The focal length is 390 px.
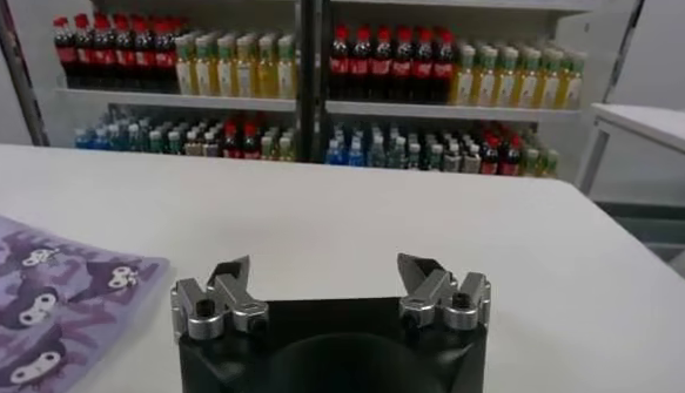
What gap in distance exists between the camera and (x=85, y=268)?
1.102 ft

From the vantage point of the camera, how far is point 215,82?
1.390 meters

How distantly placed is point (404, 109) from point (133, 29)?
3.219 feet

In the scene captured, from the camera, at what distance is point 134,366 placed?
269 millimetres

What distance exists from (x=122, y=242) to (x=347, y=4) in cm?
136.5

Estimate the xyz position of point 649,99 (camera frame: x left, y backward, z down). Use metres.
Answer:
(-1.465, -1.891, -0.465)

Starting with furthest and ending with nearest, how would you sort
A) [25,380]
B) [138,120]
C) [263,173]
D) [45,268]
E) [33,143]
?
[33,143] → [138,120] → [263,173] → [45,268] → [25,380]

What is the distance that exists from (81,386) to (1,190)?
0.396m

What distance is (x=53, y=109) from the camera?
4.613 feet

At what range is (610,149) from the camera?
2.065 m

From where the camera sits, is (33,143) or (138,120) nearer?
(138,120)

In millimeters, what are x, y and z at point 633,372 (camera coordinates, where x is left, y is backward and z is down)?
(-215, -286, 130)

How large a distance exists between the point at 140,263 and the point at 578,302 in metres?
0.407

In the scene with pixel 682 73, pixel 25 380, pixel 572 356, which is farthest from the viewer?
pixel 682 73

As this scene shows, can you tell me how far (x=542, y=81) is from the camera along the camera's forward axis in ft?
4.389

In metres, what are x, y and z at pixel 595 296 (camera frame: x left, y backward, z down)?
(-0.235, -0.363, 0.093)

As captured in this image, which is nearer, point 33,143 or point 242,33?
point 242,33

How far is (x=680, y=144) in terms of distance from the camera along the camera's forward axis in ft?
2.968

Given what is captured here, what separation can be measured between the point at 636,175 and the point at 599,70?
1187mm

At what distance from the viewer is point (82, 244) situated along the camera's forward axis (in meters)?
0.384

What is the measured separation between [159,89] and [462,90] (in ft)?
3.543

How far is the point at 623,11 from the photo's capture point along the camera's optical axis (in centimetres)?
118.1

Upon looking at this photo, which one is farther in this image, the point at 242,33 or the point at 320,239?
the point at 242,33
